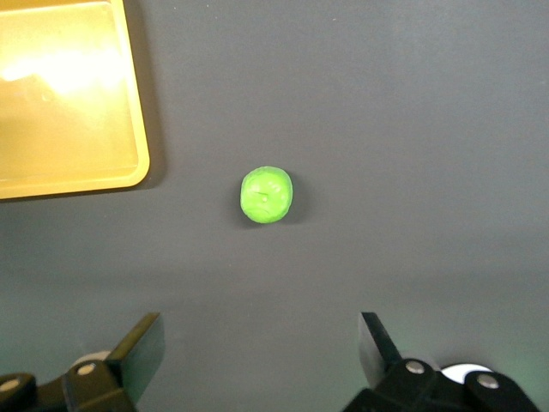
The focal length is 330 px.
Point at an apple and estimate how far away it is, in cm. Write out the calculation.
Location: (267, 194)
Edges: (266, 166), (266, 223)
Apparent size = 223 - 166 = 57 px
Physical size ~ 7.4 cm
Depth = focal length * physical size / apparent size = 330 * 7.4 / 57 = 42.8 cm
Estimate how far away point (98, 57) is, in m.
0.44
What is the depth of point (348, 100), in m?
0.45
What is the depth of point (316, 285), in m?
0.50
